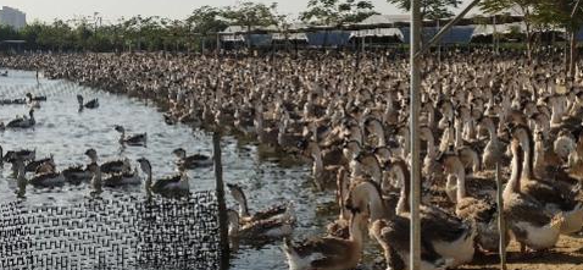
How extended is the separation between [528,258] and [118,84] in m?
52.0

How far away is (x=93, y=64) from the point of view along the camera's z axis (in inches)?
3147

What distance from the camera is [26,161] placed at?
27374mm

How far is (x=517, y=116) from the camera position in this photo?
76.9 ft

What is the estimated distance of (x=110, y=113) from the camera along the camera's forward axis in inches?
1849

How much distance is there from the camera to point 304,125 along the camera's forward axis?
30.2 metres

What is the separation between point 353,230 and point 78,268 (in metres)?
4.60

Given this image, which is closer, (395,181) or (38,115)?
(395,181)

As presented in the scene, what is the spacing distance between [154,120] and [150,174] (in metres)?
19.6

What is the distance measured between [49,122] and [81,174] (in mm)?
19451

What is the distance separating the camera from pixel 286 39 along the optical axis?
2985 inches

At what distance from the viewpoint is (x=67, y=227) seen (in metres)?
16.3

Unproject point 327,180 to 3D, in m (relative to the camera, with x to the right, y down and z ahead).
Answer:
(0.86, 1.07, 21.15)

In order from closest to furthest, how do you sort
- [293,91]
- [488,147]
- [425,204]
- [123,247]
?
[425,204] < [123,247] < [488,147] < [293,91]

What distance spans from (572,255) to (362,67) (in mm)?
41012

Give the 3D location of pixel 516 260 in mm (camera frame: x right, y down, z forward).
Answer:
(3139, 1753, 12263)

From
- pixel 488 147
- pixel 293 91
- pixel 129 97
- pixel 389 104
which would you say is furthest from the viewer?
pixel 129 97

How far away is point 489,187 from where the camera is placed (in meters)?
15.2

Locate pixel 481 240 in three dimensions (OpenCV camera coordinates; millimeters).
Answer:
(2722, 1506, 12646)

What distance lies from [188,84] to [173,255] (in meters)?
35.3

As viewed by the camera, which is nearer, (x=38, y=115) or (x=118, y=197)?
(x=118, y=197)

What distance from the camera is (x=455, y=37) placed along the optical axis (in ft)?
233

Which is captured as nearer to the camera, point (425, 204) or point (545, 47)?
point (425, 204)
